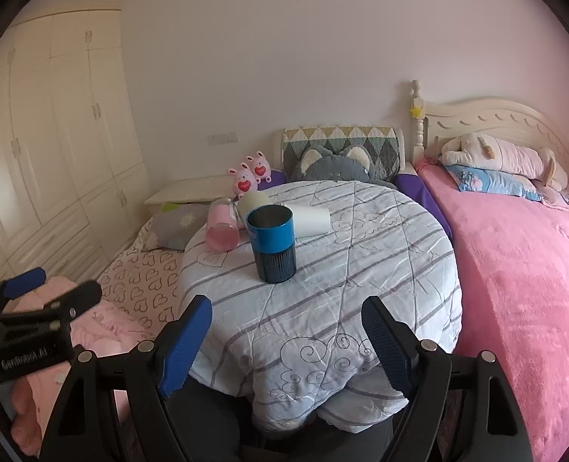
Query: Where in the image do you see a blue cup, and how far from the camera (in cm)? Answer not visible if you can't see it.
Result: [272, 242], 32 cm
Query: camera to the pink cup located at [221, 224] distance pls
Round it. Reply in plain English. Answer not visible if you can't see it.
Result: In camera coordinates, the pink cup located at [221, 224] has a depth of 43 cm.
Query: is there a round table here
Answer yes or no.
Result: Yes.
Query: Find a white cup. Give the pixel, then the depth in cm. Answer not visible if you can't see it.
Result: [311, 219], 44 cm
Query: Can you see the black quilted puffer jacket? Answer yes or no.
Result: No.
